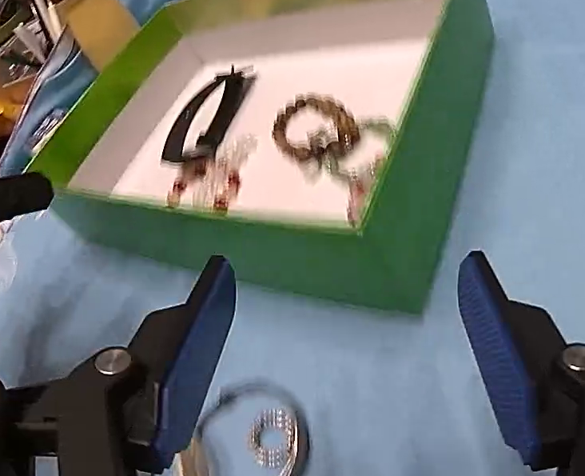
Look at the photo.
Tell me how far into the scene the spot at 332,314 sits, measured from the camera. Answer in m.
=> 0.230 metres
Does the camera see the spot at 541,12 from a shorter distance than the spot at 348,302? (Y/N)
=> N
The spot at 348,302 and the spot at 31,331: distance in m?
=> 0.250 metres
What's farther from the viewpoint: the spot at 31,331 or the spot at 113,387?
=> the spot at 31,331
How far does the camera sit from the spot at 488,242 in m?
=> 0.211 metres
In this picture, how far from the camera is the spot at 19,192 in m?
=> 0.208 metres
What's the straight distance from the spot at 332,314 over to the spot at 488,242 in m?
=> 0.079 metres
